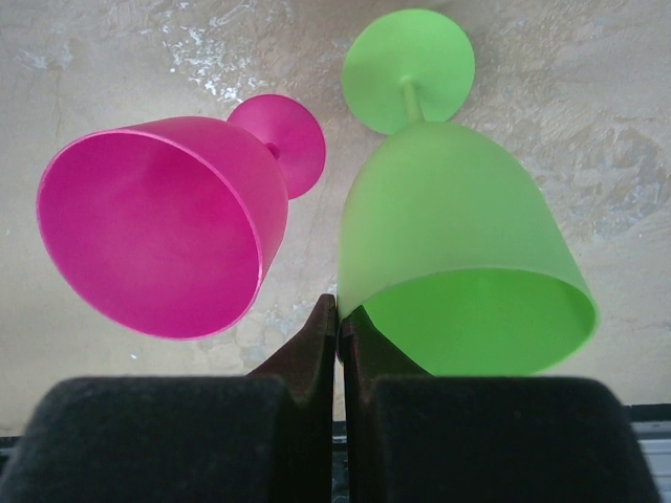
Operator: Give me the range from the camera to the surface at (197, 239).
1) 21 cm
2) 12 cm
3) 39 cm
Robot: 1) 21 cm
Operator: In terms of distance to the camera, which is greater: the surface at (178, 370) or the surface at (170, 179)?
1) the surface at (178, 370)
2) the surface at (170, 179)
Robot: 1) the surface at (178, 370)
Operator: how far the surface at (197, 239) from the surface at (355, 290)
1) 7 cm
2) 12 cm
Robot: 2) 12 cm
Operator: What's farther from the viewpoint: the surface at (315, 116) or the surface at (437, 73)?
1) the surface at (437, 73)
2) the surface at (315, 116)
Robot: 2) the surface at (315, 116)
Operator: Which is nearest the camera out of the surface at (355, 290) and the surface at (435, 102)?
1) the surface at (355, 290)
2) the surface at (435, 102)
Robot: 1) the surface at (355, 290)
